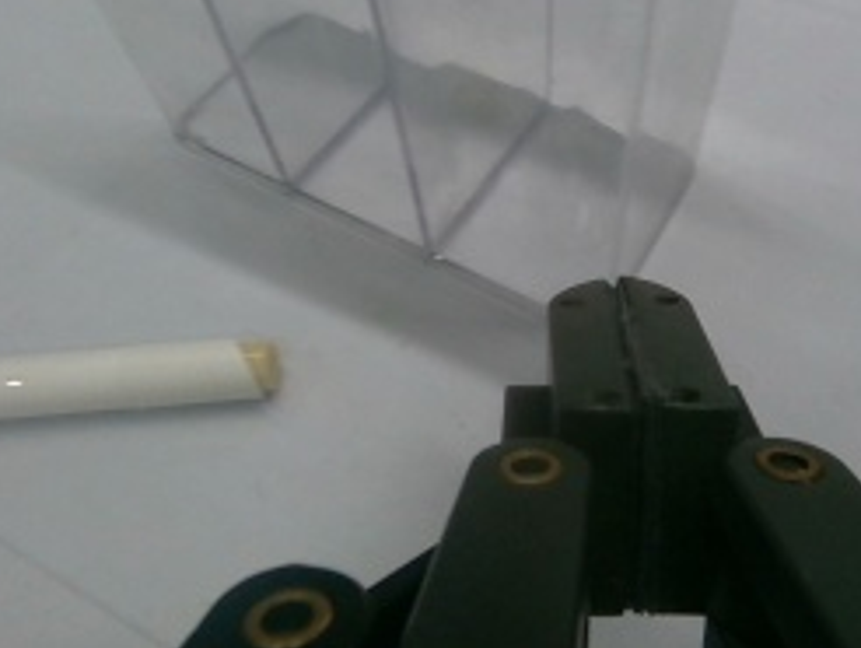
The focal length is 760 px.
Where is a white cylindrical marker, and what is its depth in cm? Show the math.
Location: (187, 373)
Endpoints: (38, 354), (43, 413)
Size in the image = sqrt((43 - 38)^2 + (413 - 354)^2) = 59 px
Physical size: about 1.2 cm
Depth = focal length * physical size / size in the image = 760 * 1.2 / 59 = 15.5 cm
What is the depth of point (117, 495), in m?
0.15
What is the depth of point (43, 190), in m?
0.19
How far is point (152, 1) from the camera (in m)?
0.15
